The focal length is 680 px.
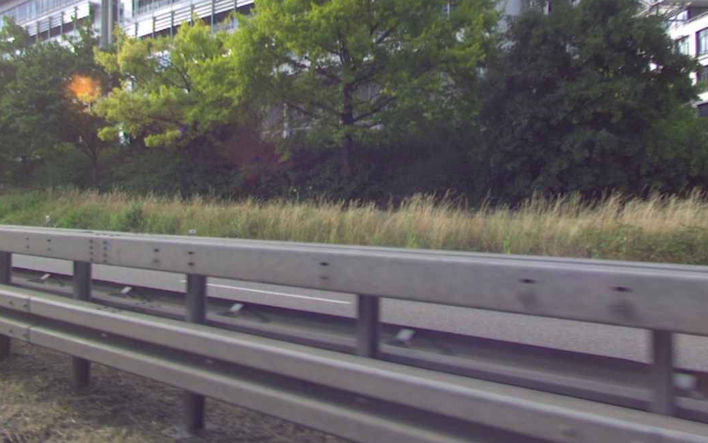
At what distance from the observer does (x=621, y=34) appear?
21674mm

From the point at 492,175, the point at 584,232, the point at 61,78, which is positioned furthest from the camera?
the point at 61,78

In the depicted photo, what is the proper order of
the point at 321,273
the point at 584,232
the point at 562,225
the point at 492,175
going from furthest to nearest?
the point at 492,175, the point at 562,225, the point at 584,232, the point at 321,273

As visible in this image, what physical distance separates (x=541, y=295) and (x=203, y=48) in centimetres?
2512

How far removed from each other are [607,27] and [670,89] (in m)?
3.75

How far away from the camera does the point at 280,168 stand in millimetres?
29484

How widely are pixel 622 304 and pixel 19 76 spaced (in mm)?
41170

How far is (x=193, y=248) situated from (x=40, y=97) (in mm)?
24203

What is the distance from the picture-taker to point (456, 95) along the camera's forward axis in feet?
82.2

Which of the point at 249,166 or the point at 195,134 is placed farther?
the point at 195,134

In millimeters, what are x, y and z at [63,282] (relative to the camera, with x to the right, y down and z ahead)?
(-5093, 1031, 11735)

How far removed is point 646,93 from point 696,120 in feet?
20.5

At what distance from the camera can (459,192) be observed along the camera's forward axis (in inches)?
1061

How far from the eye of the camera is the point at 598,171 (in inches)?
870

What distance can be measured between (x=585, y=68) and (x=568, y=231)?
10.2 metres

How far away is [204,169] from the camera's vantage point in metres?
33.2

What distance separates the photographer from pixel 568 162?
2215 centimetres

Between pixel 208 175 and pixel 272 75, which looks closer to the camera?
pixel 272 75

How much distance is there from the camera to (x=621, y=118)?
842 inches

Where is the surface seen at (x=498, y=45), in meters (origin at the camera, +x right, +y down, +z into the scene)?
(5.37, -6.38, 25.01)

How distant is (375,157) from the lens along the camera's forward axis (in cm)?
2907

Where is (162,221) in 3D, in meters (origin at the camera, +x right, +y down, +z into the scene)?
(-7.23, -0.03, 25.28)

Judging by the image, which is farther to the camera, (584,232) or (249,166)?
(249,166)
